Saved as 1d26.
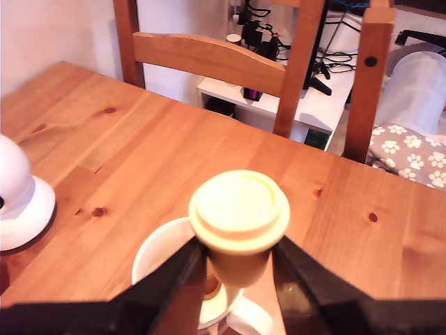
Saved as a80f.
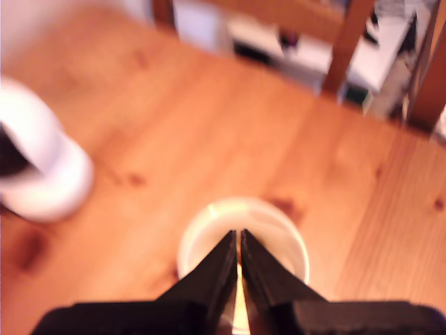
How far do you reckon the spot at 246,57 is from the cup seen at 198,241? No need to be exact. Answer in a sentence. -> Between the spot at 246,57 and the cup seen at 198,241, the distance is 847 mm.
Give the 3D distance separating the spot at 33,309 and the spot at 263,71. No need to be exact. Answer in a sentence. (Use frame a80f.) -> A straight line from the spot at 33,309 to the spot at 263,71 would be 338 mm long.
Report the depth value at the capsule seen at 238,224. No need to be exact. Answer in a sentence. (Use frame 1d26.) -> From the look of it, the capsule seen at 238,224 is 96 mm from the camera.
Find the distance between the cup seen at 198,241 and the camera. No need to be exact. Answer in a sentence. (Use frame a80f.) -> The cup seen at 198,241 is at a depth of 220 mm.
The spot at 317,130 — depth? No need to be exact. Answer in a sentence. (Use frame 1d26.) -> Measured from the camera, the spot at 317,130 is 953 mm away.
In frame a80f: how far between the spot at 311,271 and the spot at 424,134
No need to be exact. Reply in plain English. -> Straight-line distance, the spot at 311,271 to the spot at 424,134: 216 mm.
